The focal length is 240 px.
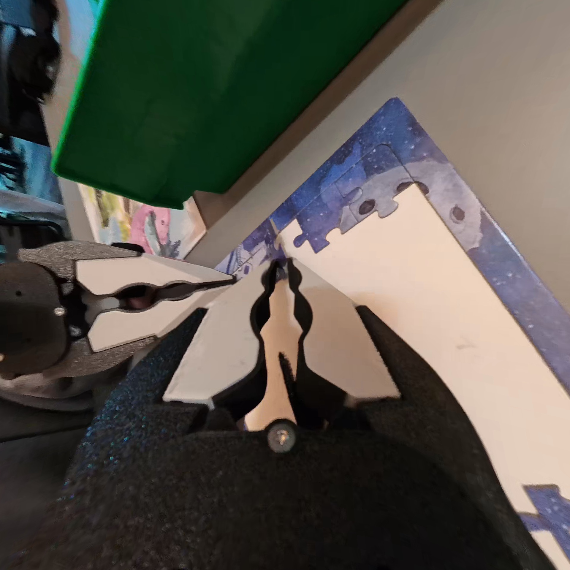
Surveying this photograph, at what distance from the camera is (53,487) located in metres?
0.275

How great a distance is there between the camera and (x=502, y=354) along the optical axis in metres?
0.102

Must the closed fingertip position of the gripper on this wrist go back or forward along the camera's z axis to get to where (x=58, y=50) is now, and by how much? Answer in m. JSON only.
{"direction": "forward", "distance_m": 0.233}

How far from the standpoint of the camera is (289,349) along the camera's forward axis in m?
0.165

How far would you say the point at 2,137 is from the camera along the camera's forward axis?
342.2cm

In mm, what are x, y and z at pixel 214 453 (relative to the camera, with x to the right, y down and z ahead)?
(-15, 35, 49)

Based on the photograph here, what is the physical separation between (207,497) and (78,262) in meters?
0.178

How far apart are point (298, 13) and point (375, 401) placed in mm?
143

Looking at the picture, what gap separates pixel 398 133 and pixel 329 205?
0.047m

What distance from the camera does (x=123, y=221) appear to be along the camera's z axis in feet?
0.961

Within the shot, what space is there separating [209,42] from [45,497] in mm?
445

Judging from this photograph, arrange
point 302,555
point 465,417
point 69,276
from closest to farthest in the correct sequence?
point 302,555 < point 465,417 < point 69,276

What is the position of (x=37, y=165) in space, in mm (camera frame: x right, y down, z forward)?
(-3212, -1551, 3104)

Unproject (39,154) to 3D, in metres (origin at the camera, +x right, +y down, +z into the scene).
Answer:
(-3.093, -1.641, 3.014)

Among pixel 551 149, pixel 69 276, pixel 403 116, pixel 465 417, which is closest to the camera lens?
pixel 465 417

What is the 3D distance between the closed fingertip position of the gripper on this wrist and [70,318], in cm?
14.8

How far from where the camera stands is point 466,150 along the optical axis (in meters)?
0.104

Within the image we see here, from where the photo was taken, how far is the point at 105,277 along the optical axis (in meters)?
0.162

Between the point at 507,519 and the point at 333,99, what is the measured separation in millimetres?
175

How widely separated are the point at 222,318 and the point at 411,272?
0.307 ft

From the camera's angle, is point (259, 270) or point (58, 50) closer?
point (259, 270)

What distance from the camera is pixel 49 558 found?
3.8 centimetres

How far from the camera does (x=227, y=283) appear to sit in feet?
0.600

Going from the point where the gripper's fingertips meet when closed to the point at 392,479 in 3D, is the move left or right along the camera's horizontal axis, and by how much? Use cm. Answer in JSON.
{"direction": "right", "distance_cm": 2.1}

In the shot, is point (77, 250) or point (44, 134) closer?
point (77, 250)

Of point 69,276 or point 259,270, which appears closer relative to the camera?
point 259,270

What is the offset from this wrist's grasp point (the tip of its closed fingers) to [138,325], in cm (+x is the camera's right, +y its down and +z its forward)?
(-10.0, 4.3, 1.3)
